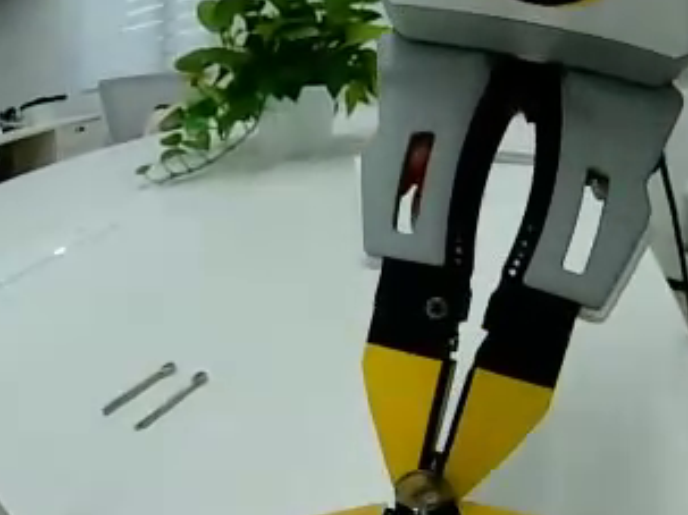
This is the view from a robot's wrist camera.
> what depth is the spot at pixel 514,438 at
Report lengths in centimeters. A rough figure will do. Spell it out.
Eleven centimetres.
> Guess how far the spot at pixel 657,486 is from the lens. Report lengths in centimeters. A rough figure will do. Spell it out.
Sixteen centimetres.
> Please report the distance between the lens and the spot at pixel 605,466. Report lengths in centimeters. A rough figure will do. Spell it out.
Eighteen centimetres.
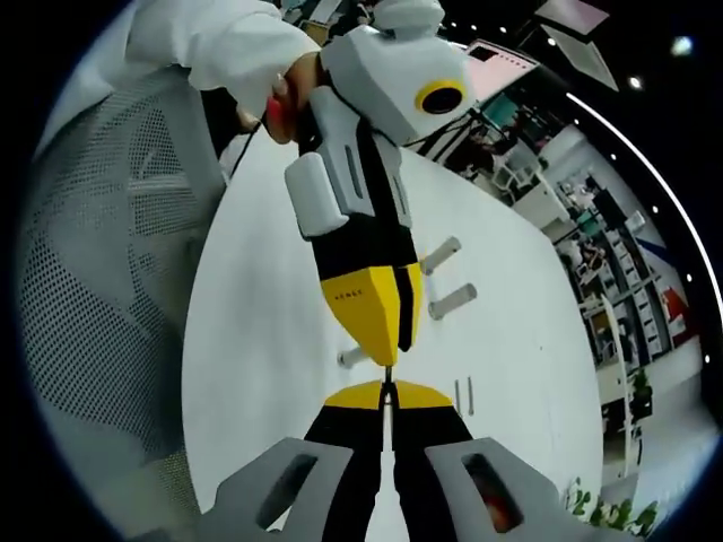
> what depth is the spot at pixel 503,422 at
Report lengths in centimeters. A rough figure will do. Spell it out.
Twenty-seven centimetres.
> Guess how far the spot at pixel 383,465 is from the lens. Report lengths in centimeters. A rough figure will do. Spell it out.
Seventeen centimetres.
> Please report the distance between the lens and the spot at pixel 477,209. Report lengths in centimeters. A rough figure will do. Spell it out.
Fifty-five centimetres.
